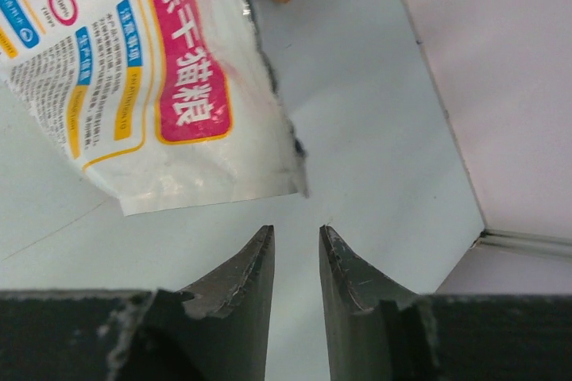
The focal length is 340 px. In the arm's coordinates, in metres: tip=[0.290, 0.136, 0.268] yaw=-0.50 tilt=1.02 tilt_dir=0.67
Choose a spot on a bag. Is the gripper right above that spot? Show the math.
Bag: at (137, 75)
Spot straight below the gripper: (169, 211)
Gap right in the picture ~ -0.059 m
Gap up in the picture ~ 0.072 m
Picture right, in the arm's axes = (cos(yaw), sin(yaw)) = (cos(-0.50), sin(-0.50)) = (0.878, -0.479)
Picture up, in the arm's axes = (-sin(yaw), cos(yaw)) = (0.479, 0.878)
Move = gap right * picture right + gap up * picture up = -0.059 * (0.878, -0.479) + 0.072 * (0.479, 0.878) = (-0.017, 0.091) m
Target = tip + move = (0.290, 0.136) + (-0.017, 0.091) = (0.273, 0.227) m
Distance to move = sqrt((-0.017)**2 + 0.091**2) = 0.093 m
Lined up (within 0.02 m)? 0.093 >= 0.02, so no
